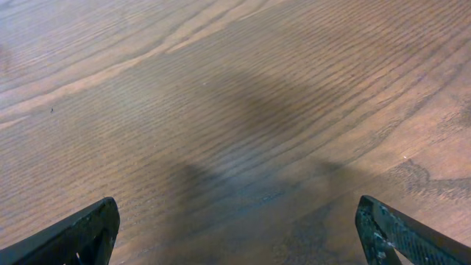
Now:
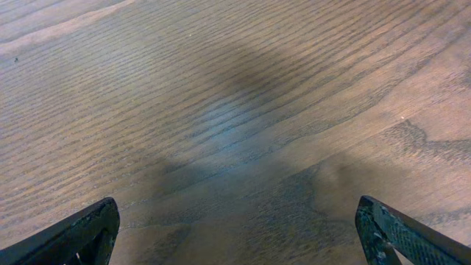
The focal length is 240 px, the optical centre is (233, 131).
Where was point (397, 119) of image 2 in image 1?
[400, 159]
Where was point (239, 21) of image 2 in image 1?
[248, 70]
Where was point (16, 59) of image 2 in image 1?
[52, 110]
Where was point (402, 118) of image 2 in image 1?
[405, 158]
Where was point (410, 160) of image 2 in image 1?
[415, 199]
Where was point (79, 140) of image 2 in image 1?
[107, 184]
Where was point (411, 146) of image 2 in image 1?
[416, 185]
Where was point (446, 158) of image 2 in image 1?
[450, 197]
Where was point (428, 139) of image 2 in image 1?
[431, 178]
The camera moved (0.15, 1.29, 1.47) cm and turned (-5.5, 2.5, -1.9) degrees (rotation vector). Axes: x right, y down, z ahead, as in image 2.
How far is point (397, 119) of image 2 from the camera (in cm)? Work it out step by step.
Same point in image 1: (400, 159)
Lens distortion: small
With the camera's turn undone = (400, 159) rotated by (5.5, -2.5, 1.9) degrees = (383, 141)
Shift in y = 141 - 119 = 22 px
Pixels from centre = 141 - 131 = 10 px
Depth = (focal length * move down - pixels from centre * move ahead) / shift = (240 * 1.29 - 10 * 1.47) / 22 = (309.6 - 14.7) / 22 = 294.9 / 22 = 13.4 cm
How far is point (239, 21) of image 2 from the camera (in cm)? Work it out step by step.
Same point in image 1: (248, 70)
Lens distortion: small
With the camera's turn undone = (248, 70) rotated by (5.5, -2.5, 1.9) degrees = (240, 45)
Shift in y = 45 - 21 = 24 px
Pixels from centre = 45 - 131 = -86 px
Depth = (focal length * move down - pixels from centre * move ahead) / shift = (240 * 1.29 - (-86) * 1.47) / 24 = (309.6 - (-126.42)) / 24 = 436.02 / 24 = 18.2 cm
